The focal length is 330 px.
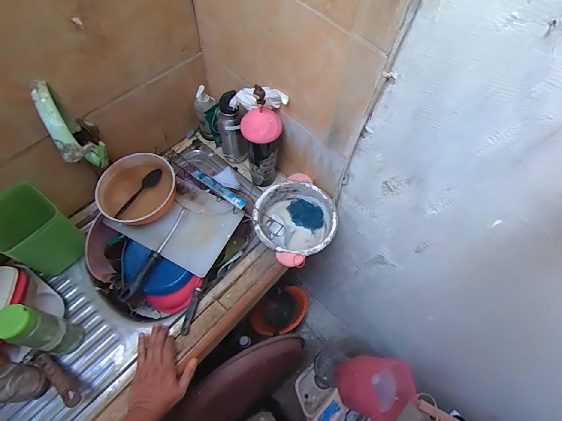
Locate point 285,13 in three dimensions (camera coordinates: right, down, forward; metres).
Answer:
(0.009, -0.345, 0.569)

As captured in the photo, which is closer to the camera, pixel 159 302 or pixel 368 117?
pixel 368 117

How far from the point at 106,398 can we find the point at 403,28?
2.907ft

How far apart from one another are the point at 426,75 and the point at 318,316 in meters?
1.205

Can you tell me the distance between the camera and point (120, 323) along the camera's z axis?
790mm

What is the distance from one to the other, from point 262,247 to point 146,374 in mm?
379

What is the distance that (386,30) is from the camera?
0.455m

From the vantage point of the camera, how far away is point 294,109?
28.50 inches

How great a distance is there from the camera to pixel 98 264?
865 millimetres

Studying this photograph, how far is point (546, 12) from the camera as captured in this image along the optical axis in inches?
13.04

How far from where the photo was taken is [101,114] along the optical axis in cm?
77.8

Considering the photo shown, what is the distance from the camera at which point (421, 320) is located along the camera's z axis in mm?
931

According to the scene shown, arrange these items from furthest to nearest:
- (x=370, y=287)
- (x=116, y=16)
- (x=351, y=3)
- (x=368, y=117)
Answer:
(x=370, y=287)
(x=116, y=16)
(x=368, y=117)
(x=351, y=3)

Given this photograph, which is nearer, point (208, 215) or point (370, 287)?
point (208, 215)

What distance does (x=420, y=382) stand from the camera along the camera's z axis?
111.4cm

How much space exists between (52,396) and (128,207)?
1.471 feet

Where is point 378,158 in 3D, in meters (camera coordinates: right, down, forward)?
(0.189, -0.101, 0.635)

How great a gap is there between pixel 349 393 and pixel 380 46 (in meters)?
0.857

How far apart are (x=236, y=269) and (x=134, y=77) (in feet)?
1.796

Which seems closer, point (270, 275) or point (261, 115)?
point (261, 115)

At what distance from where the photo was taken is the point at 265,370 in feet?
3.344

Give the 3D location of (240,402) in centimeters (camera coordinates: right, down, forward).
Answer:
(-13.8, 65.5, 111.3)

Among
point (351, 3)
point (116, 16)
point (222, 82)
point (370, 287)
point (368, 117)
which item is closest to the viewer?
point (351, 3)
